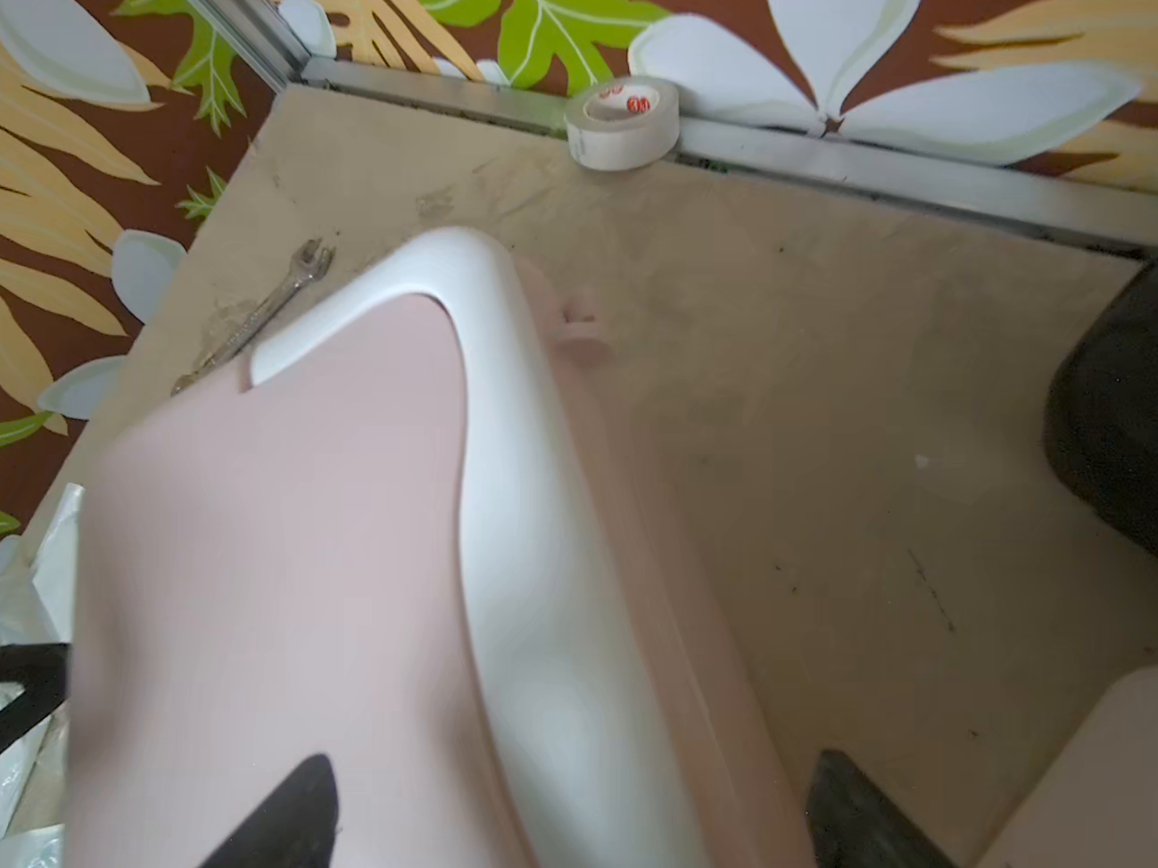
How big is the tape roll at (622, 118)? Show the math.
Actual span ≈ 6.2 cm
Edges: (567, 125), (678, 121)
Apparent span = √((678 − 567)² + (125 − 121)²) = 111 px
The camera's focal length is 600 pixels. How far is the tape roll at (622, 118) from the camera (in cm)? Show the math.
Distance = focal length × actual span / apparent span = 600 × 6.2 / 111 = 33.5 cm
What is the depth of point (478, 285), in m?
0.137
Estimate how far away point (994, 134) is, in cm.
26.9
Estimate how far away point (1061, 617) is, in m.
0.207
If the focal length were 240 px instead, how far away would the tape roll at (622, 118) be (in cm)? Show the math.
Distance = focal length × actual span / apparent span = 240 × 6.2 / 111 = 13.4 cm
